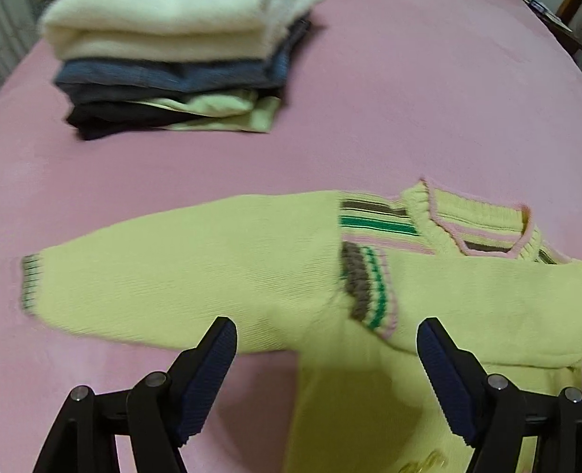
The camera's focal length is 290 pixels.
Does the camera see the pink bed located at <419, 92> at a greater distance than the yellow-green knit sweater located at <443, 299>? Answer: Yes
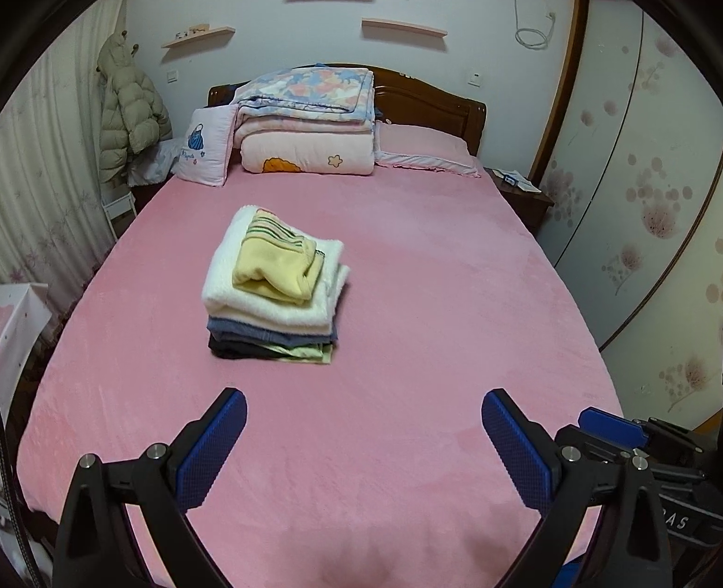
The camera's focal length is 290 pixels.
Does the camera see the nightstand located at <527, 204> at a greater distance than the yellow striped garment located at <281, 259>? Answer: Yes
